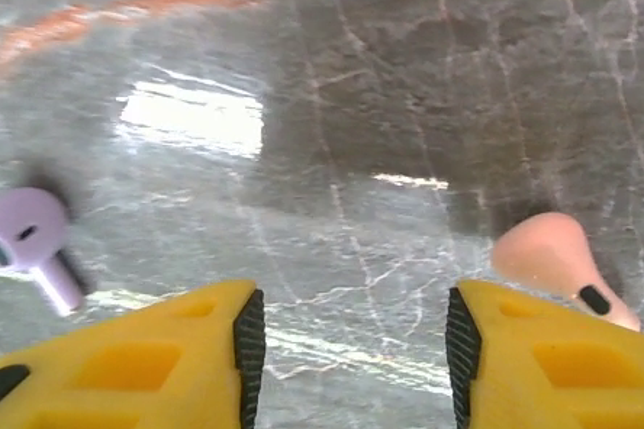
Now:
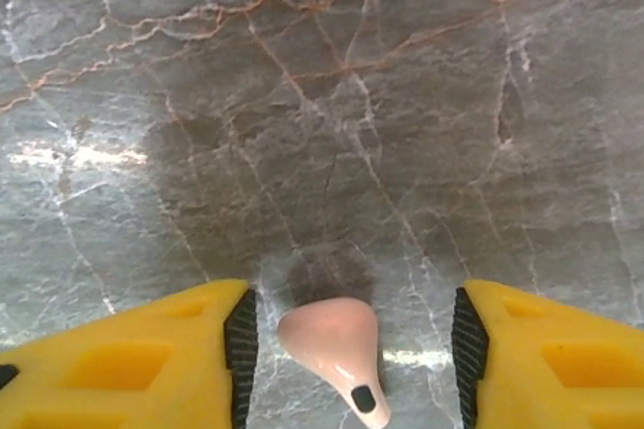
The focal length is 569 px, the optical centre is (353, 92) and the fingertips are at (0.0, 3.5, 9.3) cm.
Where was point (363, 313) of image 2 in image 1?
[577, 234]
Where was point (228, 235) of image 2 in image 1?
[464, 139]
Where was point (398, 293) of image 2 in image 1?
[613, 223]
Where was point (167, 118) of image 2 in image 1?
[437, 15]
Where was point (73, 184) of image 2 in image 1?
[334, 69]
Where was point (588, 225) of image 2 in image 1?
out of view
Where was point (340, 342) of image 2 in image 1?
[555, 258]
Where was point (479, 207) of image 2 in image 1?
out of view
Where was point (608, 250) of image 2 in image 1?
out of view
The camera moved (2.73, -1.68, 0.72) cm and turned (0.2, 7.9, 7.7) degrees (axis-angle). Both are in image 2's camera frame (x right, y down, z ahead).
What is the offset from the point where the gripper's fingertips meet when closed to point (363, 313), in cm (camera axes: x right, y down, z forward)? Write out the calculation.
Same point in image 1: (577, 234)
Lens distortion: small
Corrected for the turn = (577, 234) rotated by (-0.2, -7.9, -7.7) degrees = (507, 205)
Disparity in x = 507 − 363 = 144 px
Pixels from centre = 507 − 353 = 154 px
Depth = (focal length × move right − pixels from centre × move ahead) ÷ disparity = (569 × 2.73 − 154 × 0.72) ÷ 144 = (1553.37 − 110.88) ÷ 144 = 1442.49 ÷ 144 = 10.0 cm
Right of the camera = (x − centre x) × depth ÷ focal length = (363 − 353) × 10.0 ÷ 569 = 0.2 cm
Down from the camera = (y − centre y) × depth ÷ focal length = (313 − 92) × 10.0 ÷ 569 = 3.9 cm
From the fingertips = (right, down, depth) − fingertips = (0.2, 3.9, 10.0) − (0.0, 3.5, 9.3) = (0.2, 0.4, 0.7) cm
Between the fingers? yes
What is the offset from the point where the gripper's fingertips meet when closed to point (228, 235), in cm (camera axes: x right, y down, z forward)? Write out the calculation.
Same point in image 1: (464, 139)
Lens distortion: small
Corrected for the turn = (464, 139) rotated by (-0.2, -7.9, -7.7) degrees = (390, 130)
Disparity in x = 390 − 228 = 162 px
Pixels from centre = 390 − 353 = 37 px
Depth = (focal length × move right − pixels from centre × move ahead) ÷ disparity = (569 × 2.73 − 37 × 0.72) ÷ 162 = (1553.37 − 26.64) ÷ 162 = 1526.73 ÷ 162 = 9.4 cm
Right of the camera = (x − centre x) × depth ÷ focal length = (228 − 353) × 9.4 ÷ 569 = -2.1 cm
Down from the camera = (y − centre y) × depth ÷ focal length = (235 − 92) × 9.4 ÷ 569 = 2.4 cm
From the fingertips = (right, down, depth) − fingertips = (-2.1, 2.4, 9.4) − (0.0, 3.5, 9.3) = (-2.1, -1.1, 0.1) cm
Between the fingers? maybe
